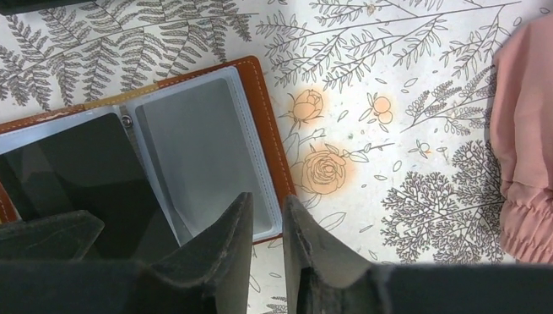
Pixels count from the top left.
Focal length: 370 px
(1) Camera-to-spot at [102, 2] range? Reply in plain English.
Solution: The spot at [102, 2] sits 0.202 meters from the camera.
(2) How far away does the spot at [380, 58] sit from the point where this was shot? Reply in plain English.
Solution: From the lens, the spot at [380, 58] is about 0.216 meters away.
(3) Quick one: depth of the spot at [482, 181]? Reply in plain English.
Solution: Looking through the camera, the spot at [482, 181] is about 0.226 meters away.
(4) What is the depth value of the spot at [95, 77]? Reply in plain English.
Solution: Seen from the camera, the spot at [95, 77] lies at a depth of 0.204 meters.
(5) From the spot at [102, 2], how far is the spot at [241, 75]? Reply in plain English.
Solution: distance from the spot at [102, 2] to the spot at [241, 75] is roughly 0.090 meters
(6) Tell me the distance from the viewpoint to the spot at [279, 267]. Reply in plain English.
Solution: The scene depth at the spot at [279, 267] is 0.219 meters.
